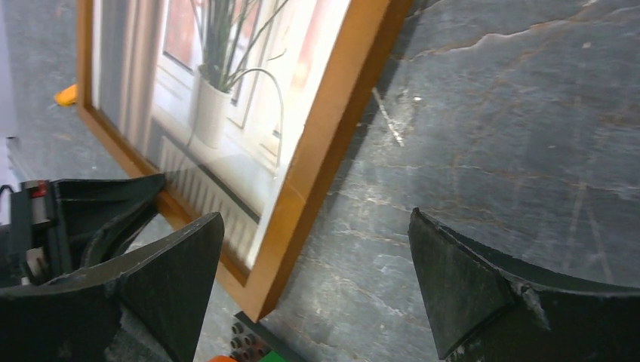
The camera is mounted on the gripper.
Taking depth into account, what's the distance between the surface at (456, 177) and the surface at (461, 228)? Roughly is fine.
=> around 25 millimeters
Depth estimate for the surface at (198, 167), please. Roughly is fine.
=> around 272 millimeters
Tell me: the surface at (140, 182) or the surface at (601, 269), which is nearer the camera?
=> the surface at (601, 269)
Which is at less depth: the surface at (456, 177) or the surface at (237, 52)?
=> the surface at (456, 177)
The surface at (461, 228) is how far from the camera? Roughly is fine.
=> around 156 millimeters
Is the surface at (530, 80) less than 200 millimeters out from the lens?
=> yes
Say how far the surface at (530, 80) is from the surface at (140, 182). Roughly is fine.
=> around 299 millimeters
